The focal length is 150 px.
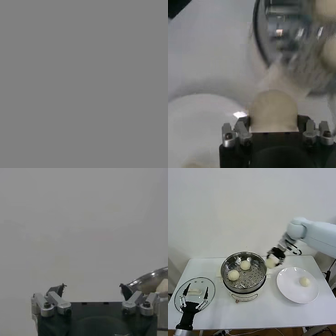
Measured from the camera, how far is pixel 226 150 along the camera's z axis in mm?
137

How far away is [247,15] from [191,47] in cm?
18.7

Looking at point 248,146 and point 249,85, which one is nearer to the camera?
point 248,146

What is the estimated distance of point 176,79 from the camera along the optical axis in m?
0.417

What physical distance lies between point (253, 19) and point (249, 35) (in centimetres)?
14.6

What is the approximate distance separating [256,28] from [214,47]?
6.74 inches

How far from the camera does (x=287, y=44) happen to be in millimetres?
317

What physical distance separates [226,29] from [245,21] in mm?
63

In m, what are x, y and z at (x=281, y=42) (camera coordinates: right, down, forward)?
(0.063, -0.088, 0.315)

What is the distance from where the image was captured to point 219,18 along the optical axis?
44.3 centimetres

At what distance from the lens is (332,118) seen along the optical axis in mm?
491

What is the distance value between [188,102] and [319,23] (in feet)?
1.220

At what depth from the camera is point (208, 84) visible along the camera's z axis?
42.9 cm

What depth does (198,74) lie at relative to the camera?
42.6 cm

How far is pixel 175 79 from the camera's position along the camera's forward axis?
16.40 inches

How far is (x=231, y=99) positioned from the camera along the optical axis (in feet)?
1.431

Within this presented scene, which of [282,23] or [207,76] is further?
[207,76]

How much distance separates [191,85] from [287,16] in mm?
296

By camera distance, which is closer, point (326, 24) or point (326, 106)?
point (326, 24)

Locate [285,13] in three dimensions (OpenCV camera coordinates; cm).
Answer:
(7.4, -15.2, 32.1)

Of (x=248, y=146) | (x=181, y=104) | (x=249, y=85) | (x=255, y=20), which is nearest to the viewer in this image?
(x=248, y=146)

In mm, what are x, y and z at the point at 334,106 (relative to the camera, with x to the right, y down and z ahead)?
(289, 78, 494)

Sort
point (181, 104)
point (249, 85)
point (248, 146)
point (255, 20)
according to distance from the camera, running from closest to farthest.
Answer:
point (248, 146) < point (255, 20) < point (181, 104) < point (249, 85)
